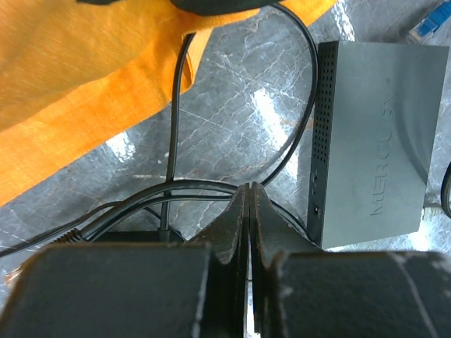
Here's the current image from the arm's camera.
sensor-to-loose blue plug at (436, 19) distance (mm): 232
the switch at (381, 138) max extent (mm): 157
